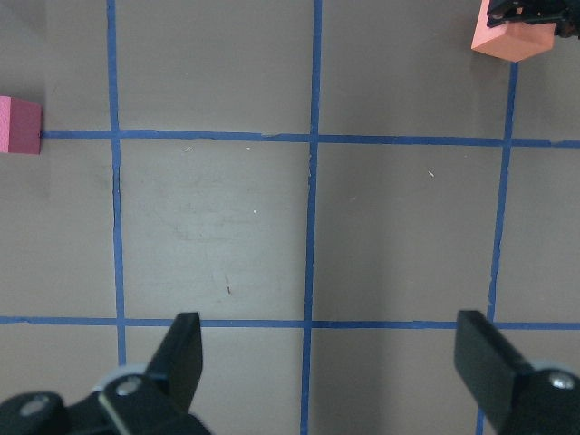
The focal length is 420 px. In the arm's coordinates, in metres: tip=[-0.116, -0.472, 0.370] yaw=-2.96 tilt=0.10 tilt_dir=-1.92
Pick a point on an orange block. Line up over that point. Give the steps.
Orange block: pixel (512, 41)
Going straight down, the gripper lands at: (299, 211)
Offset right in the image ≈ 0.225 m
Offset up in the image ≈ 0.182 m
Image right, in the arm's axes = (cos(yaw), sin(yaw)) = (cos(-2.96), sin(-2.96)) = (-0.984, -0.181)
Image up, in the arm's axes = (-sin(yaw), cos(yaw)) = (0.181, -0.984)
Move = offset right × image right + offset up × image up = 0.225 × (-0.984, -0.181) + 0.182 × (0.181, -0.984) = (-0.188, -0.220) m
Goal = tip + move = (-0.116, -0.472) + (-0.188, -0.220) = (-0.304, -0.692) m
Length of the move = √((-0.188)² + (-0.220)²) = 0.289 m
Lined up before moving (within 0.02 m)? 0.289 ≥ 0.02, so no
